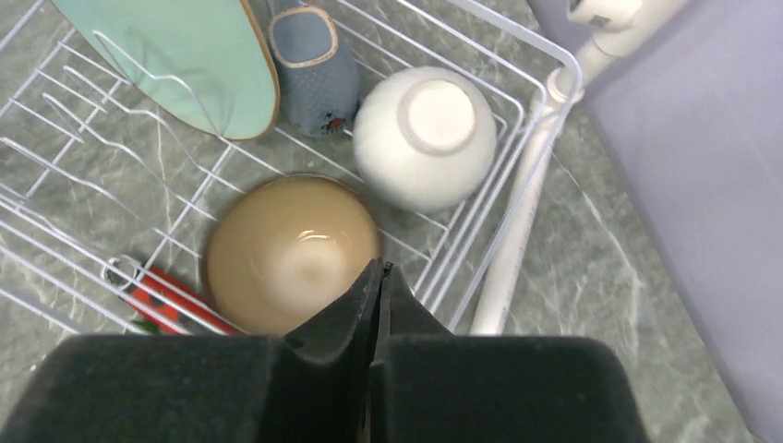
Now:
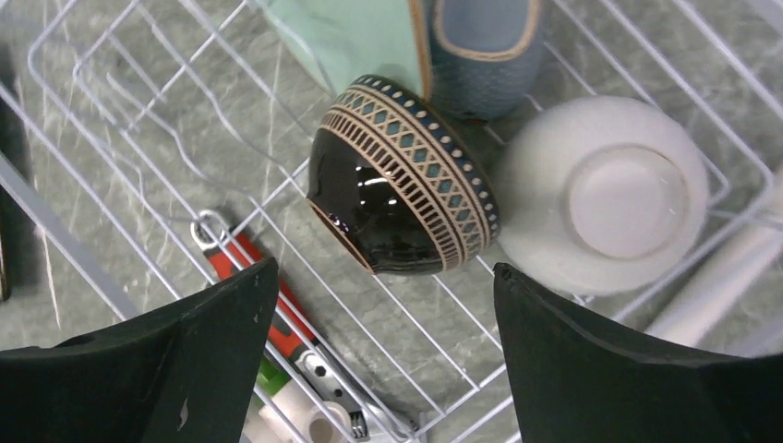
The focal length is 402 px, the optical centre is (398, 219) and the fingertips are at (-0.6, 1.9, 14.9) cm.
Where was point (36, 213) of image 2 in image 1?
out of view
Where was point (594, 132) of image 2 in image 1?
[404, 81]
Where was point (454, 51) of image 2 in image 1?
[291, 65]
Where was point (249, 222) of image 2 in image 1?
[160, 252]
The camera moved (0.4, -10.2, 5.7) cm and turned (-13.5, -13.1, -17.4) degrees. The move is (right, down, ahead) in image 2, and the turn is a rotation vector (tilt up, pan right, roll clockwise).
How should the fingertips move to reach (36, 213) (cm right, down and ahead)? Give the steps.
In image 1: out of view, so can't triangulate
Depth ≈ 20.0 cm
Right of the camera ≈ -18.3 cm
Down from the camera ≈ -0.3 cm
From the fingertips = (right, down, depth) − fingertips = (-18.3, -0.3, 20.0) − (-0.6, 1.9, 14.9) = (-17.7, -2.2, 5.1) cm
Between the fingers? no
